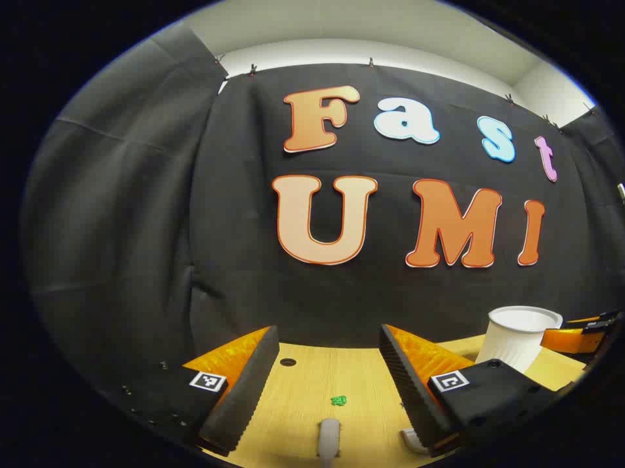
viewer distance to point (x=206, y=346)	24 in
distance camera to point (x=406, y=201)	24 in
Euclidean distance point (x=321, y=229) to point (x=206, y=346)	26 in
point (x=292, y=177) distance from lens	26 in
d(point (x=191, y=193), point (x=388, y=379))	38 in
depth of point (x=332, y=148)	25 in
